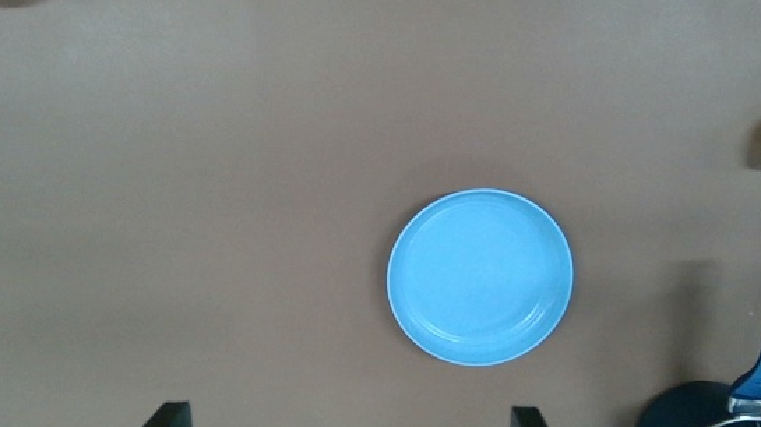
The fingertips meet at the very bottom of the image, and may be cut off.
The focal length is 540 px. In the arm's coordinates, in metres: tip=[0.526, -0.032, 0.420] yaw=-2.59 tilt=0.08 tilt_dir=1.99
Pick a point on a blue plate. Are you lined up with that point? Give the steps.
Blue plate: pixel (479, 265)
Spot straight below the gripper: (382, 199)
Gap right in the picture ≈ 0.106 m
Gap up in the picture ≈ -0.074 m
Picture right, in the arm's axes = (cos(yaw), sin(yaw)) = (cos(-2.59), sin(-2.59)) = (-0.852, -0.524)
Picture up, in the arm's axes = (-sin(yaw), cos(yaw)) = (0.524, -0.852)
Move = gap right × picture right + gap up × picture up = 0.106 × (-0.852, -0.524) + (-0.074) × (0.524, -0.852) = (-0.129, 0.008) m
New position = tip + move = (0.526, -0.032) + (-0.129, 0.008) = (0.397, -0.024) m
Length of the move = √((-0.129)² + 0.008²) = 0.129 m
Lined up (within 0.02 m)? 0.129 ≥ 0.02, so no
